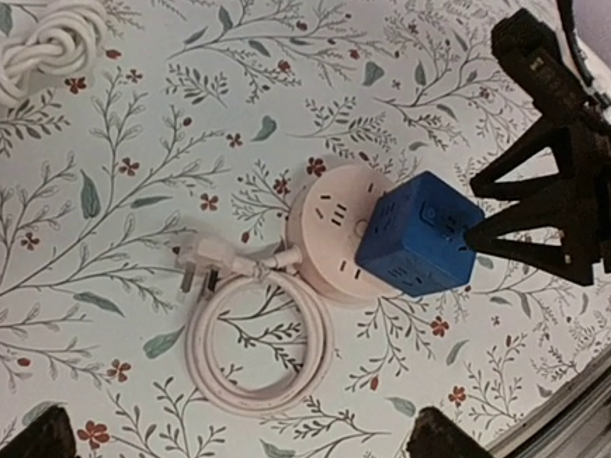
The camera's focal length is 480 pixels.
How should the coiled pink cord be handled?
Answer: Lift gently, without yanking or kinking it.
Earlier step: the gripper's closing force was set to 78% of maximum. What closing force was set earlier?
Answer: The closing force was set to 78% of maximum.
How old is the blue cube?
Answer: Can't tell from the photo.
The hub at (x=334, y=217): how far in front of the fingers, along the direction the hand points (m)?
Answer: approx. 0.24m
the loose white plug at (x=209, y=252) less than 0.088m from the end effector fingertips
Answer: no
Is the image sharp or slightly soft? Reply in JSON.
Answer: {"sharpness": "slightly soft"}
